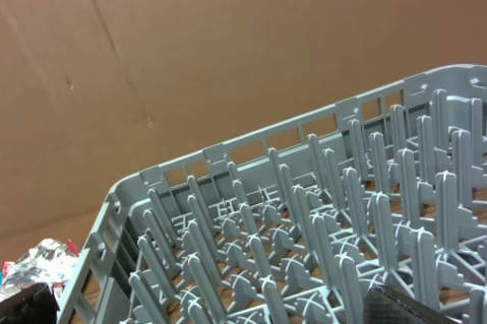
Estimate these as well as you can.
Along the tool axis, the rack at column 295, row 265 sits beyond the tool tip by 17.3 cm.
The horizontal offset in the image from the tool tip to the rack at column 295, row 265 is 7.8 cm right.
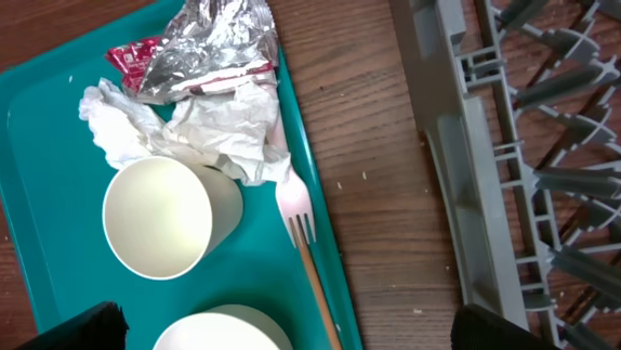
Along the tool axis, the thin yellow-handled white fork at column 307, row 260 sits beyond the tool tip by 15.8 cm.
The horizontal offset in the image from the tool tip to the thin yellow-handled white fork at column 307, row 260 is 1.4 cm right.
